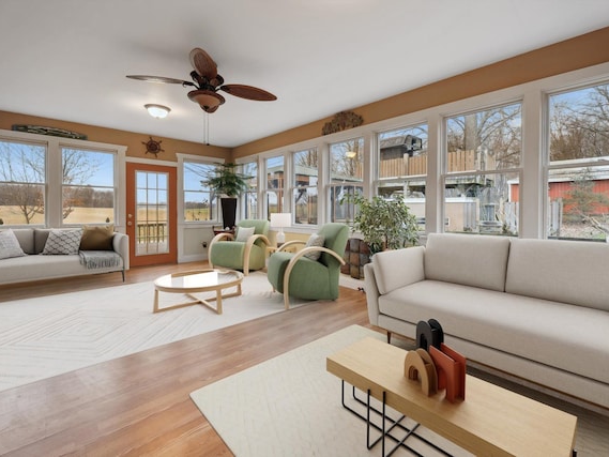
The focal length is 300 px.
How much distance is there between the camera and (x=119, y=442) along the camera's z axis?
146 cm

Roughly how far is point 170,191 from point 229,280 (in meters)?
3.98

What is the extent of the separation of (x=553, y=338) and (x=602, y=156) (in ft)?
6.51

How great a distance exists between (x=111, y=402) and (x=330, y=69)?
132 inches

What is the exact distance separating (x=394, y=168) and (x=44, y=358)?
4.01 metres

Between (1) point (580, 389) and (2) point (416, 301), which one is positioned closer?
(1) point (580, 389)

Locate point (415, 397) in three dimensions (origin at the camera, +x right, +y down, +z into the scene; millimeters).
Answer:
(436, 659, 1134)

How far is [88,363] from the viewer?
2223mm

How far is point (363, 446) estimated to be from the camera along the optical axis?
1370 millimetres

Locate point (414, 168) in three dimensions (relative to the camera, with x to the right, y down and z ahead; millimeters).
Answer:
(1426, -770, 3746)

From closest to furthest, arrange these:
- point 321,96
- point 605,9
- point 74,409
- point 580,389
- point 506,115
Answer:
point 580,389
point 74,409
point 605,9
point 506,115
point 321,96

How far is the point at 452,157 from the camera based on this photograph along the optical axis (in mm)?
3409

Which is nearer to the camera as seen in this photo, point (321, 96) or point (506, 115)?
point (506, 115)

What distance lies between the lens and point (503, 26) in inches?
93.0

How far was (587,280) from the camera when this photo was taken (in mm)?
1876

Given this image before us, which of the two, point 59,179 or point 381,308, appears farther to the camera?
point 59,179

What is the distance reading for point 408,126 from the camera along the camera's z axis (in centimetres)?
381

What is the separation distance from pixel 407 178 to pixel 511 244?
1732mm

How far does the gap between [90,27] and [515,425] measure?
3738mm

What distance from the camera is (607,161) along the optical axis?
2.40 m

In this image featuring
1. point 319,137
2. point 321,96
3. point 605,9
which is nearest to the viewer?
point 605,9

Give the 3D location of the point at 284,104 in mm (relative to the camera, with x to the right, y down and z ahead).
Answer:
(-277, -1767, 4243)

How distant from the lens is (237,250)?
5092mm
